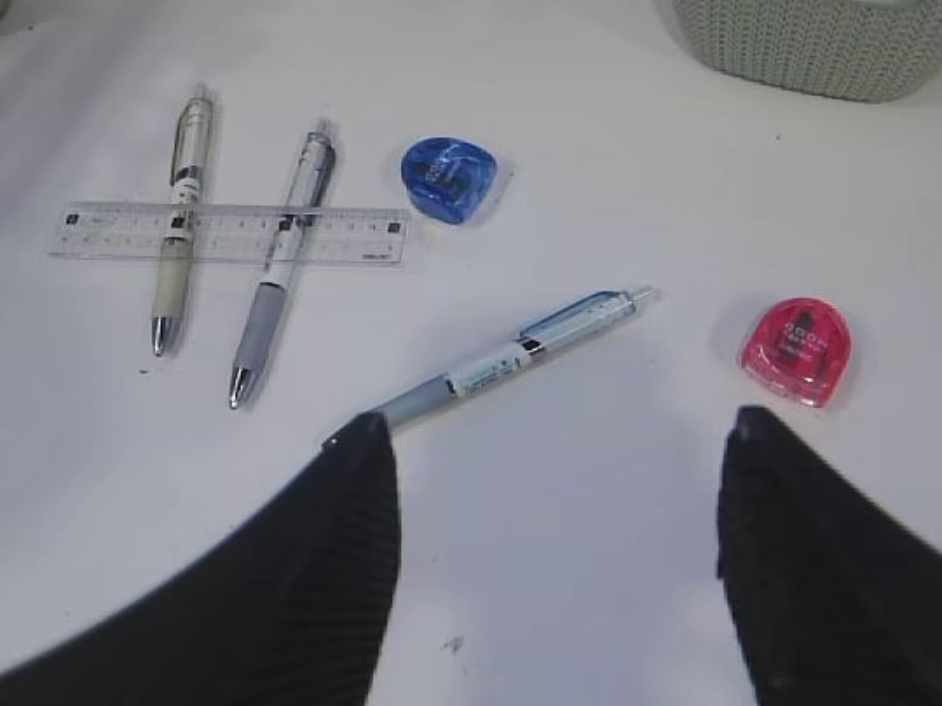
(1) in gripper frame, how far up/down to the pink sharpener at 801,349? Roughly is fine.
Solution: down 0.10 m
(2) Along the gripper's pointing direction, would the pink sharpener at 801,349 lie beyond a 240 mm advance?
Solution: no
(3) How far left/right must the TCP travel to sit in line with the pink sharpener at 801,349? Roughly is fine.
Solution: right 0.10 m
